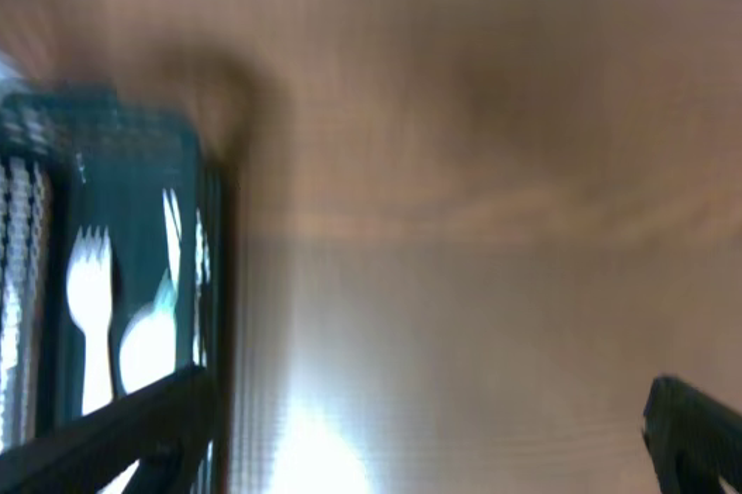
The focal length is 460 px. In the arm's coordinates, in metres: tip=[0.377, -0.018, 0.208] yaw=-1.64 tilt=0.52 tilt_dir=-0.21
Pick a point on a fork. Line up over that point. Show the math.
Fork: pixel (89, 297)
Spot straight below the gripper: (404, 317)
Gap right in the image ≈ -0.202 m
Gap up in the image ≈ 0.013 m
Image right, in the arm's axes = (cos(yaw), sin(yaw)) = (cos(-1.64), sin(-1.64)) = (-0.069, -0.998)
Image up, in the arm's axes = (-sin(yaw), cos(yaw)) = (0.998, -0.069)
Move = gap right × image right + gap up × image up = -0.202 × (-0.069, -0.998) + 0.013 × (0.998, -0.069) = (0.027, 0.201) m
Goal = tip + move = (0.377, -0.018) + (0.027, 0.201) = (0.404, 0.183) m
Distance to move = √(0.027² + 0.201²) = 0.203 m
Lined up already (within 0.02 m)? 0.203 ≥ 0.02, so no
